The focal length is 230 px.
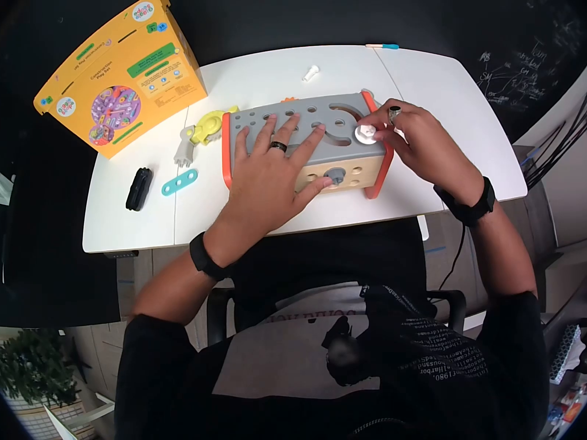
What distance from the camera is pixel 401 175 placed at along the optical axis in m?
0.430

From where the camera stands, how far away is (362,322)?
0.832 feet

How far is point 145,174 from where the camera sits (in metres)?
0.493

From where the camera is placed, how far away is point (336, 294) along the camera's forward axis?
339mm

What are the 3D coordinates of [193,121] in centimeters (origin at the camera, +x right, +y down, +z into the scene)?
(-27.7, -27.1, 53.8)

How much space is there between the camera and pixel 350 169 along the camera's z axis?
0.328m

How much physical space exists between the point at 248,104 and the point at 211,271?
1.486 ft

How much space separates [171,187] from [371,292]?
0.486m

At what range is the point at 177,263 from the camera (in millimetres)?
272

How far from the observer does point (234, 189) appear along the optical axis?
0.913 feet

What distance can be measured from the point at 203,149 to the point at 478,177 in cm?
55.2

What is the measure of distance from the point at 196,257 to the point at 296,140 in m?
0.210

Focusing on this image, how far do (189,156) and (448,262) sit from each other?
1289mm

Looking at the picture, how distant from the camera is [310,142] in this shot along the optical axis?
0.951 feet

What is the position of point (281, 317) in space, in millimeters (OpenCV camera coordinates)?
(-19, 148, 320)

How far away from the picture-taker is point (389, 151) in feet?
0.972

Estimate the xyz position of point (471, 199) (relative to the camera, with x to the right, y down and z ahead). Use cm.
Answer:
(20.8, -2.3, 20.2)

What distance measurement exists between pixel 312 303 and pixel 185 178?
398 mm
